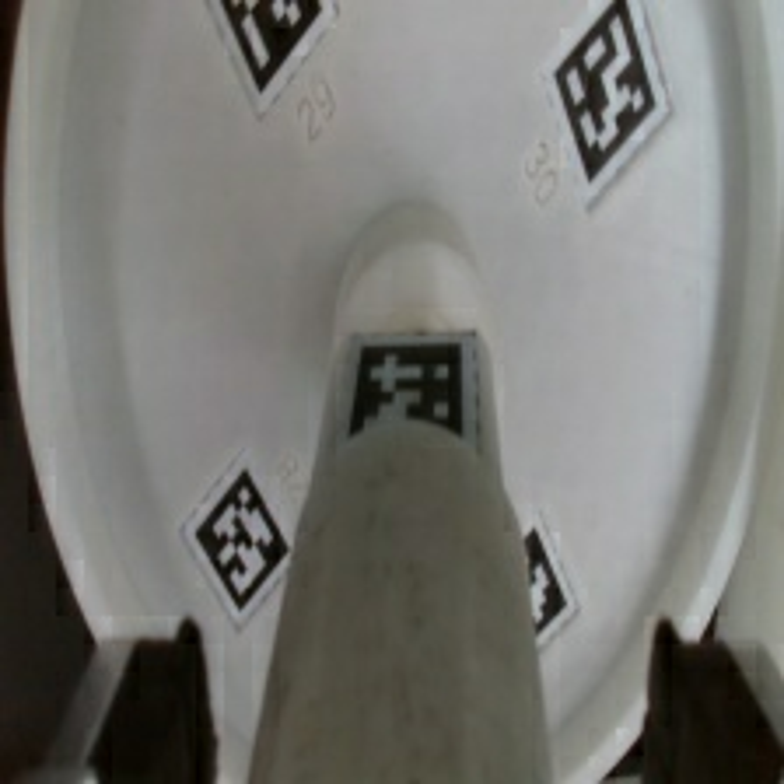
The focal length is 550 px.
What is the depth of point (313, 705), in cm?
7.0
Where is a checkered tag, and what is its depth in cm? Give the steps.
Pixel: (607, 92)
Edge pixels: (561, 114), (660, 81)
Size in pixels = √((660 − 561)² + (114 − 81)²) = 104 px
Physical size ≈ 2.7 cm
Distance = focal length × physical size / size in pixels = 550 × 2.7 / 104 = 14.3 cm
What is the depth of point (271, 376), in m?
0.16
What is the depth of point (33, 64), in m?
0.14
